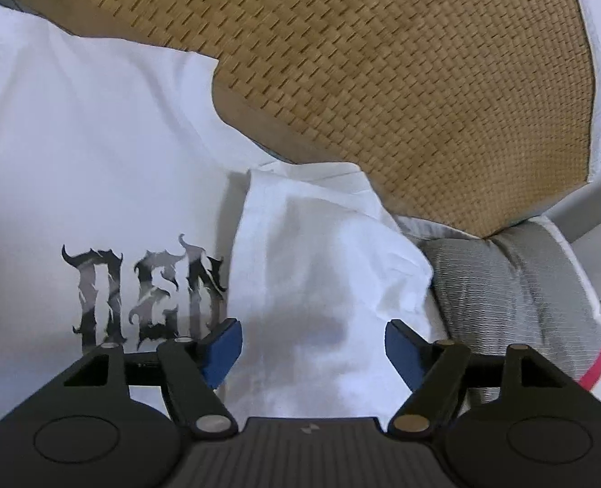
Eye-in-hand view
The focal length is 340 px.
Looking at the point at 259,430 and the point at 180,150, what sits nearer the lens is the point at 259,430.
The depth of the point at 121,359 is 3 inches.
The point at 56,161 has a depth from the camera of 5 inches.
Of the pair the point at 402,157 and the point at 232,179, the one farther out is the point at 402,157.
